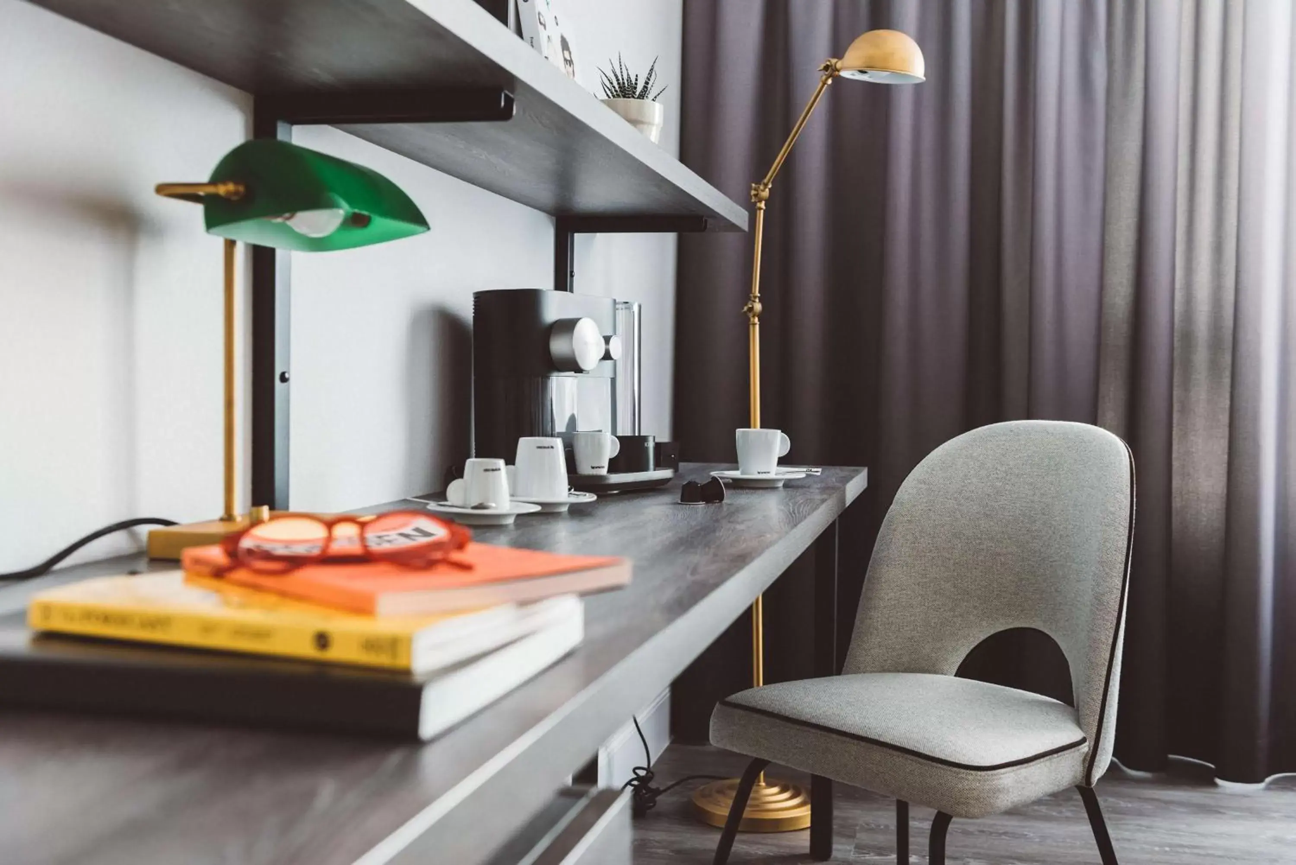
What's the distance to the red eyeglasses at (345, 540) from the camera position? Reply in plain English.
The red eyeglasses at (345, 540) sits about 1.09 meters away.
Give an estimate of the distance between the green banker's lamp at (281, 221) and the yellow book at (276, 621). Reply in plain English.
Looks like 0.51 meters.
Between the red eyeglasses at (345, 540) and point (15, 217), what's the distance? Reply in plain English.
About 0.47 meters, straight-line.
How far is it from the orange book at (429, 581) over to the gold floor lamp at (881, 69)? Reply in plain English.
Around 1.84 meters, point to point.
